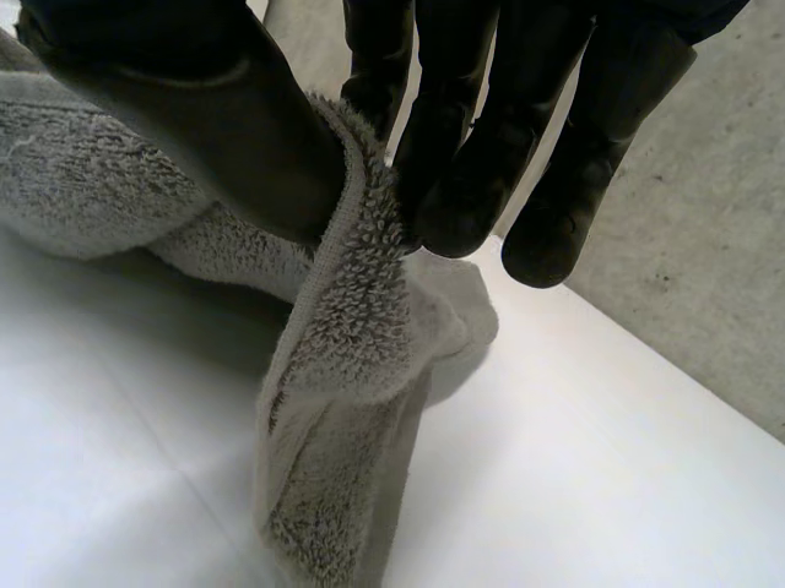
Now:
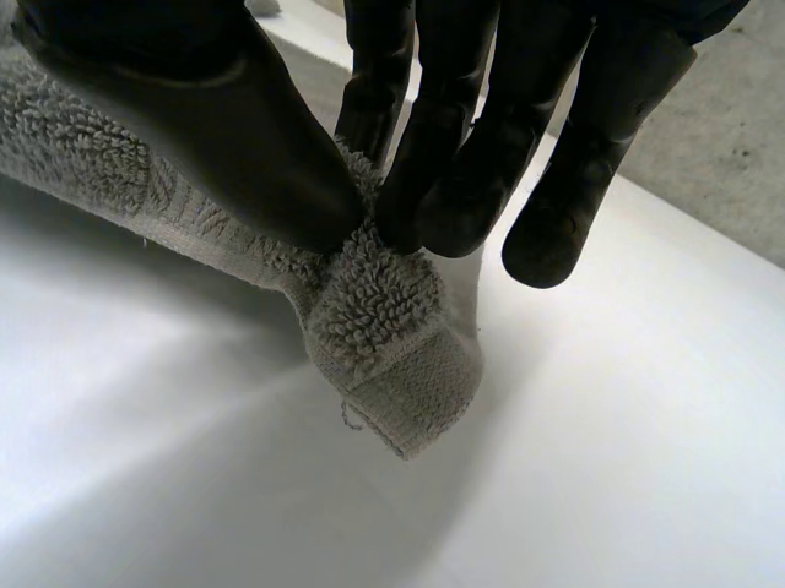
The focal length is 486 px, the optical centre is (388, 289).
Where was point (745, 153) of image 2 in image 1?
[665, 278]
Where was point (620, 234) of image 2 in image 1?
[552, 346]
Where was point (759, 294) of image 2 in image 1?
[671, 407]
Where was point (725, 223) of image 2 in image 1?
[650, 336]
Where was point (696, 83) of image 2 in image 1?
[626, 215]
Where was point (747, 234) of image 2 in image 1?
[668, 347]
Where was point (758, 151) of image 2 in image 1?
[676, 277]
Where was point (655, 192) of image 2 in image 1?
[592, 302]
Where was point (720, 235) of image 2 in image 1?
[645, 347]
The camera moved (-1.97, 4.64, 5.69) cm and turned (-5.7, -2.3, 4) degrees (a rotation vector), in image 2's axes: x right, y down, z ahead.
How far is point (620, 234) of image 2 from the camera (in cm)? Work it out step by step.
Match in image 1: (552, 346)
Lens distortion: small
Corrected for the turn = (552, 346) rotated by (5.7, 2.3, -4) degrees = (575, 286)
Disparity in y = 286 - 234 = 52 px
Pixels from centre = 286 - 289 = -3 px
Depth = (focal length × move down - pixels from centre × move ahead) / disparity = (486 × 4.64 - (-3) × 5.69) / 52 = (2255.04 - (-17.07)) / 52 = 2272.11 / 52 = 43.7 cm
